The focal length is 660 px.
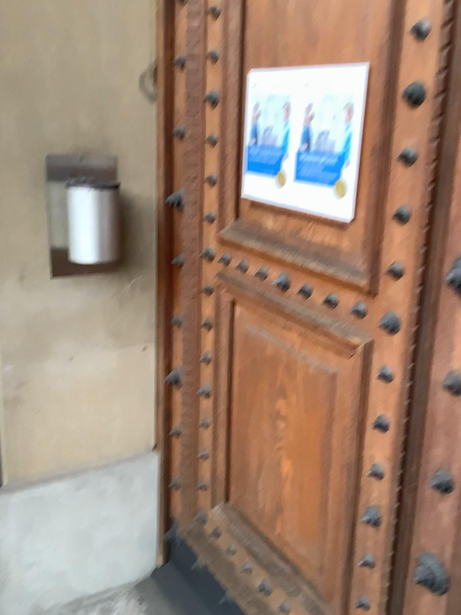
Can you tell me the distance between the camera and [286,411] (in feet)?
5.31

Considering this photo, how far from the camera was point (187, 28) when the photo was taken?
68.6 inches

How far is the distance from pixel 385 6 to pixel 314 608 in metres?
1.35

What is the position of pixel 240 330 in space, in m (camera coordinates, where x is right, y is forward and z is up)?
(0.03, 1.76, -0.06)

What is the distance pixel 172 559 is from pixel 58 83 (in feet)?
5.15

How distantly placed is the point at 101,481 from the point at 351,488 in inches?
40.2

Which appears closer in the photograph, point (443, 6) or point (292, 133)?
point (443, 6)

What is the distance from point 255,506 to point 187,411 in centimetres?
37

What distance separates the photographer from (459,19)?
1.01 metres

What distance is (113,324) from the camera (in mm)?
2050

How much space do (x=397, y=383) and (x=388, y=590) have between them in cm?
43

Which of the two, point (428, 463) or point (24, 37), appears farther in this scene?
point (24, 37)

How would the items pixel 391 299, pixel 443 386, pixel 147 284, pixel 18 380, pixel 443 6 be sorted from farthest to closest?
pixel 147 284, pixel 18 380, pixel 391 299, pixel 443 386, pixel 443 6

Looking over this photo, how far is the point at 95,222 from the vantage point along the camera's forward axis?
1766mm

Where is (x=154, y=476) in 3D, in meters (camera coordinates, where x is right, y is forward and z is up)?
(-0.26, 2.25, -0.57)

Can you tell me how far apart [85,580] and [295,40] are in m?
1.81

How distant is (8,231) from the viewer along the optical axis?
5.94 ft

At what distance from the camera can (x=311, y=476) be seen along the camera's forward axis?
1566 millimetres

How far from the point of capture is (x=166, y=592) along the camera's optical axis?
7.26 ft

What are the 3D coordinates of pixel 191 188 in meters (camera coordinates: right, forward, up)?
(-0.11, 1.85, 0.34)

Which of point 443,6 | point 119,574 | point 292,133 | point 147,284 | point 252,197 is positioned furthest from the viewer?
point 119,574

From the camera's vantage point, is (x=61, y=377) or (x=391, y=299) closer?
(x=391, y=299)

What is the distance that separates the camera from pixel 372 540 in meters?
1.35
